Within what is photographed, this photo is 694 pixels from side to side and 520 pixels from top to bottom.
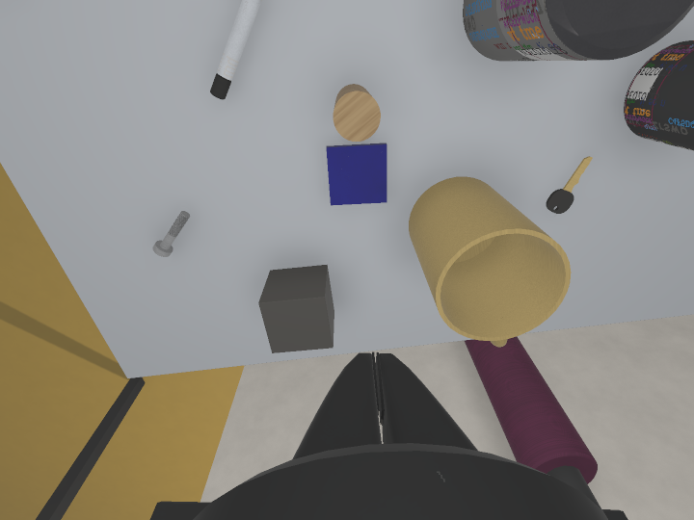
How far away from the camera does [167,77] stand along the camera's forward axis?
264 millimetres

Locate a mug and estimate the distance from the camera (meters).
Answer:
[491,271], 0.304 meters

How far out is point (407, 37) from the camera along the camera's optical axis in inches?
10.00

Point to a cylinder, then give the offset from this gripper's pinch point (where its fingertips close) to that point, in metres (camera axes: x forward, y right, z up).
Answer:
(356, 113), offset (0.093, -0.003, 0.113)

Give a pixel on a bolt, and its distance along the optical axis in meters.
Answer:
(171,236), 0.312 meters

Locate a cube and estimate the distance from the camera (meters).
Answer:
[298,309], 0.297 meters

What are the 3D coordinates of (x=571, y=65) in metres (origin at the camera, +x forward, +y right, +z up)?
(0.263, 0.161, 0.140)

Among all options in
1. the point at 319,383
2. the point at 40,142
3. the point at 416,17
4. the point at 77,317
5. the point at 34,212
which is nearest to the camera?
the point at 416,17

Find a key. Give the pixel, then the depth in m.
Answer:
(565,194), 0.306 m

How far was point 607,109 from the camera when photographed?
0.277 m

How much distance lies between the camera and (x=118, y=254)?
332 millimetres

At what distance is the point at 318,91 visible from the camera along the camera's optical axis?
0.270 meters

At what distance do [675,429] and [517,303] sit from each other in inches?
19.89

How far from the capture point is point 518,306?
258 mm

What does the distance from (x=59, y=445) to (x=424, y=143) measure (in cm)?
207.7

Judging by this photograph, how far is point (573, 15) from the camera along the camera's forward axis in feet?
0.481

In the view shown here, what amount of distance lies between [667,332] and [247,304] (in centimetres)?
79.6

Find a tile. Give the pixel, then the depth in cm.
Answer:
(358, 173), 29.3 cm

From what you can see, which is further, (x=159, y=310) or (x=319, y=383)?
(x=319, y=383)

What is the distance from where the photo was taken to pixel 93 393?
1.457 metres

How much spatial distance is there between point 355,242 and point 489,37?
0.586ft

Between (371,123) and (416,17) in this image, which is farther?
(416,17)

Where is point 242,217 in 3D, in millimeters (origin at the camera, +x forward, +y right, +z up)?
(316, -90, 37)
